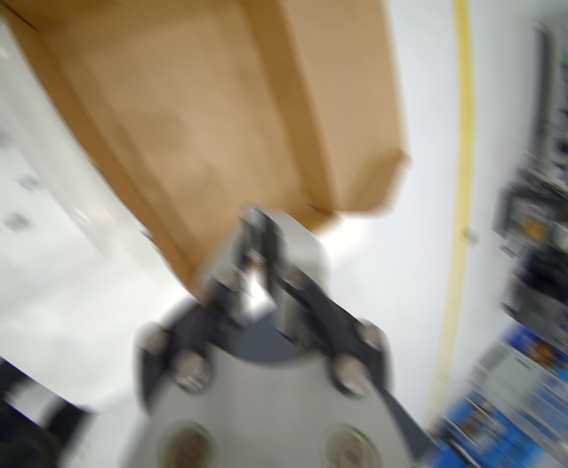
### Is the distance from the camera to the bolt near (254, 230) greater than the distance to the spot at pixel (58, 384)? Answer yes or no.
No.

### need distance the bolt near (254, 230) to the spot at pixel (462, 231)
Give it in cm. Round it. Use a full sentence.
The spot at pixel (462, 231) lies at a distance from the bolt near (254, 230) of about 243 centimetres.

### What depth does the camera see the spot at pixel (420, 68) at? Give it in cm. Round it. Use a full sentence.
Measured from the camera, the spot at pixel (420, 68) is 111 centimetres away.

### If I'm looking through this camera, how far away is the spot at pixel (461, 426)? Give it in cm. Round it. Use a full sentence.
The spot at pixel (461, 426) appears at a camera distance of 402 centimetres.

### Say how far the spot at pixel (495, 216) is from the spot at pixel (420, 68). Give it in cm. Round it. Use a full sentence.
The 3D distance between the spot at pixel (495, 216) and the spot at pixel (420, 68) comes to 180 centimetres.

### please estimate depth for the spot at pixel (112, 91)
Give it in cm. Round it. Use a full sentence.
The spot at pixel (112, 91) lies at roughly 21 centimetres from the camera.

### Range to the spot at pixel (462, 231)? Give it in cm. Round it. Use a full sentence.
The spot at pixel (462, 231) is at a depth of 181 centimetres.

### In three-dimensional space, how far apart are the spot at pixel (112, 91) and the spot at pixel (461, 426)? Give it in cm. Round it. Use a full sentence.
The actual distance between the spot at pixel (112, 91) and the spot at pixel (461, 426) is close to 727 centimetres.

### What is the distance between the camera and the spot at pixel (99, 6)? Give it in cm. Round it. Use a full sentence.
The distance from the camera to the spot at pixel (99, 6) is 18 centimetres.

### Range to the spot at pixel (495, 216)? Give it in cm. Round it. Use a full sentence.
In camera coordinates, the spot at pixel (495, 216) has a depth of 193 centimetres.

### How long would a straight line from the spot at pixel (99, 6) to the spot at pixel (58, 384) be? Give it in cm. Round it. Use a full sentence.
Going straight from the spot at pixel (99, 6) to the spot at pixel (58, 384) covers 50 centimetres.

